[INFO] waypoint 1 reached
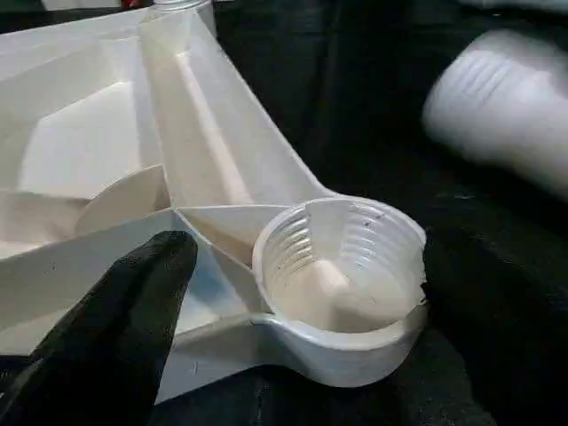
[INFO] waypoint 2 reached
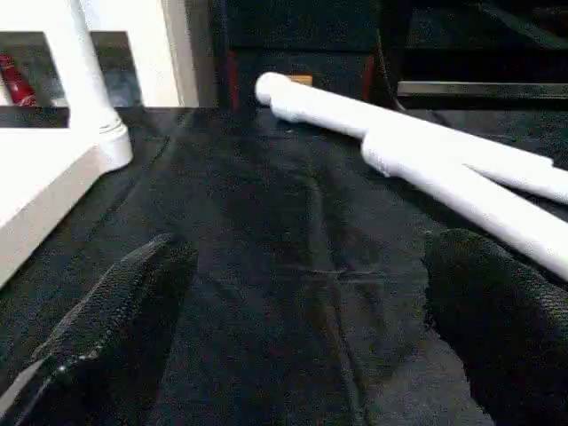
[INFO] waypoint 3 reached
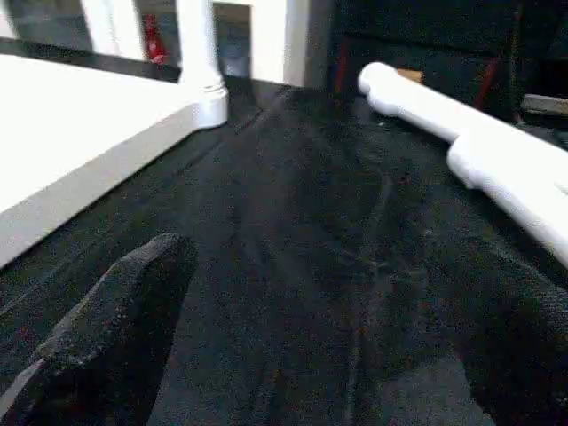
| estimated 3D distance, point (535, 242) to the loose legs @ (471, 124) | 0.173 metres. |
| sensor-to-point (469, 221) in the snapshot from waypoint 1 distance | 0.195 metres. |
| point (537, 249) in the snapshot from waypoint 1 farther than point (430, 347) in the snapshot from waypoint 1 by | 0.031 metres. |
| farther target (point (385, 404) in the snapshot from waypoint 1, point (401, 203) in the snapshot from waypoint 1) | Point (401, 203) in the snapshot from waypoint 1. |
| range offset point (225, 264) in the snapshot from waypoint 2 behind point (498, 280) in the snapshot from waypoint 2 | 0.213 metres. |
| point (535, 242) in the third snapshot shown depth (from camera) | 0.283 metres. |
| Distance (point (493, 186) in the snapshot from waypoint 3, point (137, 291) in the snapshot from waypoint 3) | 0.333 metres. |
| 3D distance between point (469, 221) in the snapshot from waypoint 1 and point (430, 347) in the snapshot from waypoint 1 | 0.084 metres. |
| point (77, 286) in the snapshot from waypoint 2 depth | 0.263 metres. |
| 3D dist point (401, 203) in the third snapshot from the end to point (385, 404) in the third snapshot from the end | 0.117 metres. |
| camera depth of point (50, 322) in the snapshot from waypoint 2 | 0.238 metres. |
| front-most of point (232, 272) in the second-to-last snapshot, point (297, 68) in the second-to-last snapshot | Point (232, 272) in the second-to-last snapshot. |
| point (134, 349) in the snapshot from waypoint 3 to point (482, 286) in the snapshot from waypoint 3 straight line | 0.072 metres. |
